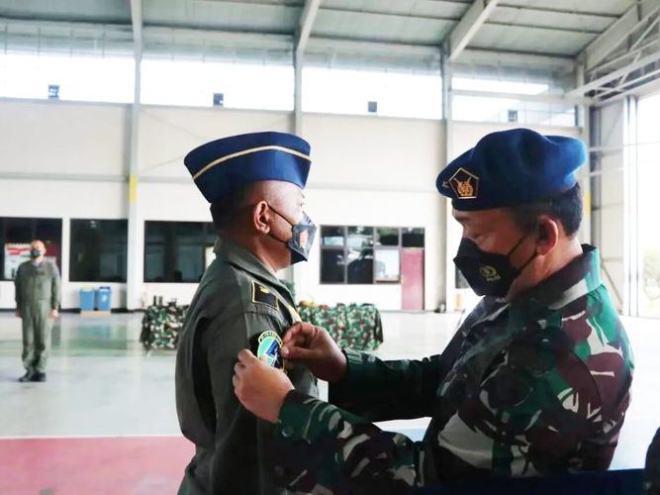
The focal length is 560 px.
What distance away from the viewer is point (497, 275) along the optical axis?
3.92ft

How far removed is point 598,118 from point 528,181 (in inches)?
727

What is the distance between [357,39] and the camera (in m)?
15.8

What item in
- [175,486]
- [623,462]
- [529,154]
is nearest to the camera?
[529,154]

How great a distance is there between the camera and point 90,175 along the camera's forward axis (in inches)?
566

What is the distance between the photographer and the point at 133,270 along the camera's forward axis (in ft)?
47.0

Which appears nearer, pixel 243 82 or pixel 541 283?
pixel 541 283

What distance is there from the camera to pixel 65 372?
7.02 meters

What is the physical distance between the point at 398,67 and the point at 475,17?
2.67 metres

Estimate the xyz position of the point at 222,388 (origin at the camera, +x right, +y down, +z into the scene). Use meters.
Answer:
(-0.21, 0.28, 1.08)

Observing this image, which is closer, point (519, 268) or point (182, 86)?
point (519, 268)

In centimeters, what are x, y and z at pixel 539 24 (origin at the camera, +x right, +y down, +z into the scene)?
(584, -621, 1564)

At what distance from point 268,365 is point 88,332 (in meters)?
10.9

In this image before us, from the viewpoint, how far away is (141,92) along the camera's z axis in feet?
48.6

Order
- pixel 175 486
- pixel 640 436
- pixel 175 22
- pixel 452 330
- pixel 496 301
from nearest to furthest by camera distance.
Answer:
pixel 496 301 → pixel 640 436 → pixel 175 486 → pixel 452 330 → pixel 175 22

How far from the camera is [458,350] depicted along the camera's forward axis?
139 cm

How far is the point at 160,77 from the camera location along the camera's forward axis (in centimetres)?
1507

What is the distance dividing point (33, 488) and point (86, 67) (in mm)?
13860

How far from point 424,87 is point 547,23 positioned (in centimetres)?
371

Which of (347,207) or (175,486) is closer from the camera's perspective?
(175,486)

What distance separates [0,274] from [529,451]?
15.7 meters

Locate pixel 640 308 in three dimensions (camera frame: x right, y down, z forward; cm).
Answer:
(885, 173, 1608)

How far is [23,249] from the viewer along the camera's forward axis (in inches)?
554
